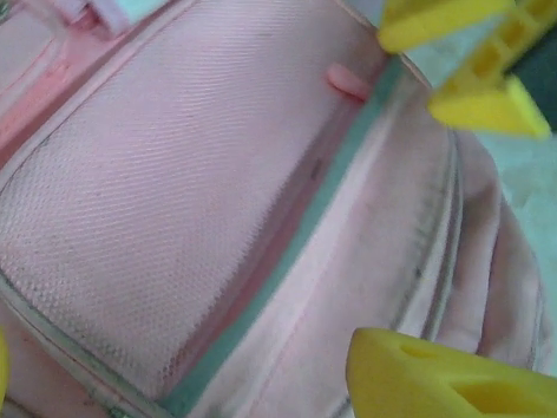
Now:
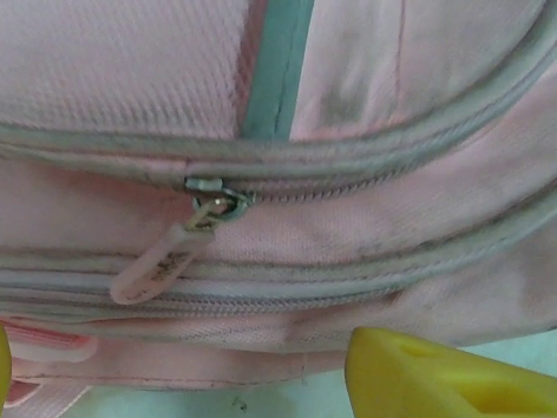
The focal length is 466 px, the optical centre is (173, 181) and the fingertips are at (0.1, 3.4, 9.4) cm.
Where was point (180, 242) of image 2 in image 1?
out of view
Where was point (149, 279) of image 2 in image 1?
out of view
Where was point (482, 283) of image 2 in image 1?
out of view
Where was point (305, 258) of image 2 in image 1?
out of view
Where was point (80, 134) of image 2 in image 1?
[71, 340]
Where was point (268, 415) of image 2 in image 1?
out of view
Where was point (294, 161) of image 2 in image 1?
out of view
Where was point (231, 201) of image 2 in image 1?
out of view
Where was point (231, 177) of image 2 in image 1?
out of view
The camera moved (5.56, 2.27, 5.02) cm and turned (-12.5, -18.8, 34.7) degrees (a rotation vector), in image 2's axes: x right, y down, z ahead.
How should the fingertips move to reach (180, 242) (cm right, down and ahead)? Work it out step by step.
In image 1: out of view, so can't triangulate
Depth ≈ 9.2 cm
Right of the camera = (x − centre x) × depth / focal length = (180 − 173) × 9.2 / 466 = 0.1 cm
Down from the camera = (y − centre y) × depth / focal length = (242 − 181) × 9.2 / 466 = 1.2 cm
From the fingertips = (right, down, depth) − fingertips = (0.1, 1.2, 9.2) − (0.1, 3.4, 9.4) = (0.0, -2.2, -0.2) cm
Between the fingers? no
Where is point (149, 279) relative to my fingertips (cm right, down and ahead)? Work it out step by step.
In image 1: out of view, so can't triangulate
Depth ≈ 10.0 cm
Right of the camera = (x − centre x) × depth / focal length = (149 − 173) × 10.0 / 466 = -0.5 cm
Down from the camera = (y − centre y) × depth / focal length = (279 − 181) × 10.0 / 466 = 2.1 cm
From the fingertips = (right, down, depth) − fingertips = (-0.5, 2.1, 10.0) − (0.1, 3.4, 9.4) = (-0.6, -1.3, 0.6) cm
Between the fingers? maybe
